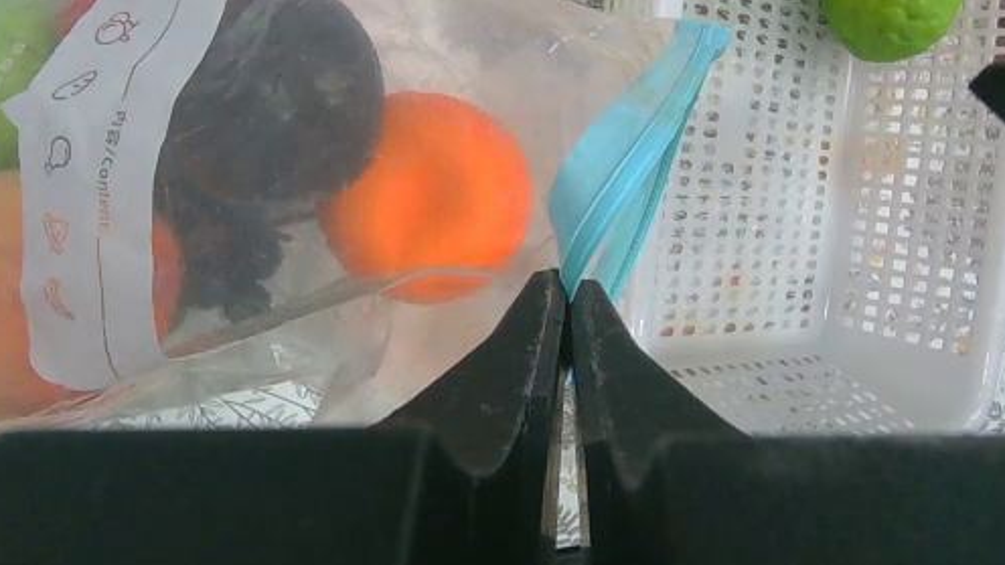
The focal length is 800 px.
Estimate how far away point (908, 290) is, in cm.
47.5
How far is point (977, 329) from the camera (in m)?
0.445
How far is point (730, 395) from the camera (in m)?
0.455
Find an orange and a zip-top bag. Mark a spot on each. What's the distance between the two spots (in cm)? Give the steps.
Orange: at (428, 199), depth ≈ 26.4 cm
Zip-top bag: at (244, 9), depth ≈ 24.9 cm
Offset in the image plane ≈ 8.2 cm
Depth offset = 26.4 − 24.9 = 1.5 cm
Straight-line distance = √(offset in the image plane² + depth offset²) = √(8.2² + 1.5²) = 8.3 cm
